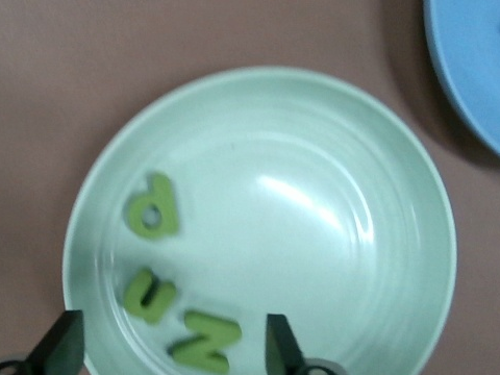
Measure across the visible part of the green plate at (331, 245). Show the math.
Real size ≈ 19.5 cm
Opposite edges: (65, 307), (443, 185)
Size in the image = √((443 - 65)² + (307 - 185)²) = 397 px
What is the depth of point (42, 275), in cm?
21.2
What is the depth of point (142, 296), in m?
0.208
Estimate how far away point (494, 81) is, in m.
0.224
